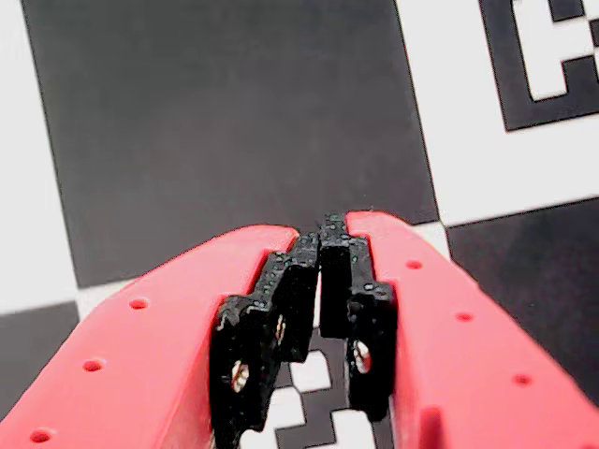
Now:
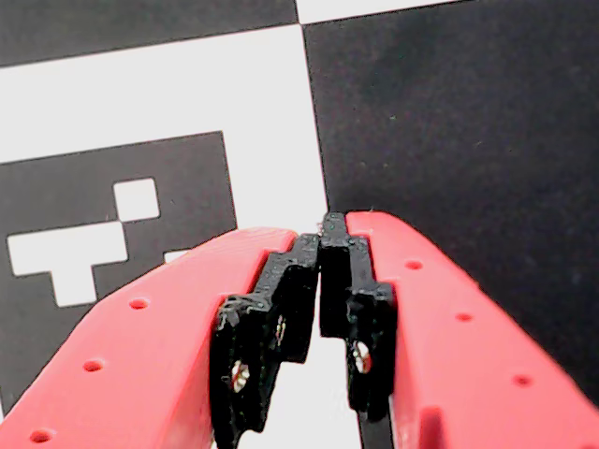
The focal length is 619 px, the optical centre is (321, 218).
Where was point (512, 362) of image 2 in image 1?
on the gripper
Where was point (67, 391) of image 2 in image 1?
on the gripper
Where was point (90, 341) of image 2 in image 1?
on the gripper
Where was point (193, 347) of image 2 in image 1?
on the gripper
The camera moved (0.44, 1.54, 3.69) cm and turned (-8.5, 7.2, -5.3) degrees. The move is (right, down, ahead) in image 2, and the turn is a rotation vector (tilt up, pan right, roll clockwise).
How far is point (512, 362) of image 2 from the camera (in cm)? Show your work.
Match in image 1: it moves with the camera, so can't triangulate
Depth ≈ 7.9 cm
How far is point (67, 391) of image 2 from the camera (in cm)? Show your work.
Match in image 1: it moves with the camera, so can't triangulate
Depth ≈ 7.0 cm
